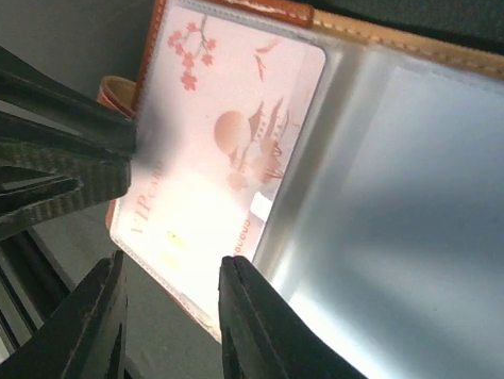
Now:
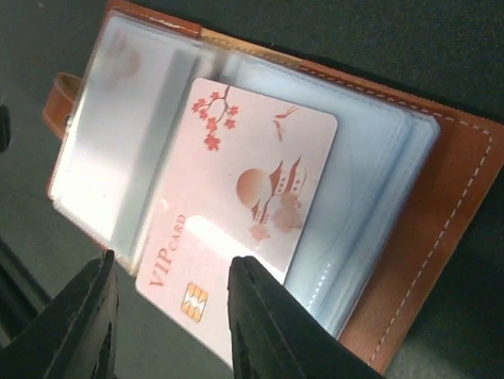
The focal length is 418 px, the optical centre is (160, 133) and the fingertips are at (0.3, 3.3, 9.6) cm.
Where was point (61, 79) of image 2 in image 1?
[106, 85]
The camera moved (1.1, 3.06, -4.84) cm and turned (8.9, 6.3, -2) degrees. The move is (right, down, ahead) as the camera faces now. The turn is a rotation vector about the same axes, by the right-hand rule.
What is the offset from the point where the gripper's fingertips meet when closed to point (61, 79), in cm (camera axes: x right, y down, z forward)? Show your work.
Match in image 1: (106, 85)
Lens distortion: small
Without the rotation = (106, 85) rotated by (-8.9, -6.3, 2) degrees = (59, 147)
Parallax in y = 147 − 79 = 68 px
Pixels from centre = 147 − 133 = 14 px
Depth = (focal length × move down − pixels from centre × move ahead) / parallax = (418 × 3.06 − 14 × (-4.84)) / 68 = (1279.08 − (-67.76)) / 68 = 1346.84 / 68 = 19.8 cm
Right of the camera = (x − centre x) × depth / focal length = (61 − 160) × 19.8 / 418 = -4.7 cm
Down from the camera = (y − centre y) × depth / focal length = (79 − 133) × 19.8 / 418 = -2.6 cm
Offset = (right, down, depth) − fingertips = (-4.7, -2.6, 19.8) − (0.3, 3.3, 9.6) = (-5.0, -5.9, 10.2) cm
Between the fingers? no
